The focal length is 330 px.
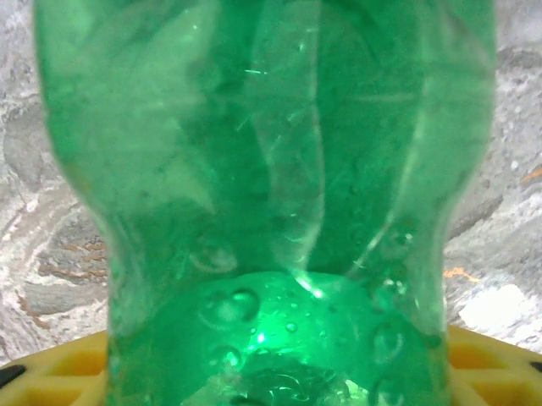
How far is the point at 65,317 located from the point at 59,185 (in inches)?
1.77

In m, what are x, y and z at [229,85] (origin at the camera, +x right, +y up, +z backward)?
(-0.011, 0.029, -0.082)

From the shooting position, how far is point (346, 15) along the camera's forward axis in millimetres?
76

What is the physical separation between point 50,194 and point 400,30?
4.18 inches

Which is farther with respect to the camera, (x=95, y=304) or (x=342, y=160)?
(x=95, y=304)

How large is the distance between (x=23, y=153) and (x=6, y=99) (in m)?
0.016

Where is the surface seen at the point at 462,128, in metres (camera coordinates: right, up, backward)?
(0.047, 0.018, -0.080)

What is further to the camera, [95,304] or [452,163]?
[95,304]

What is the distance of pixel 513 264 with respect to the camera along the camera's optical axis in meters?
0.086

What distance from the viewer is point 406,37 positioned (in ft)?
0.250

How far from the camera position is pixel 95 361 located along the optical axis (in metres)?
0.072

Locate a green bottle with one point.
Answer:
(263, 169)

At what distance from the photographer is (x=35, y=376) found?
0.060 m

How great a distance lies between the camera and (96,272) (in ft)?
0.339

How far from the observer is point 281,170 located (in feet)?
0.275

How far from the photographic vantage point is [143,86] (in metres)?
0.086

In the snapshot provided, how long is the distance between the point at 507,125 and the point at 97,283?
0.123 m
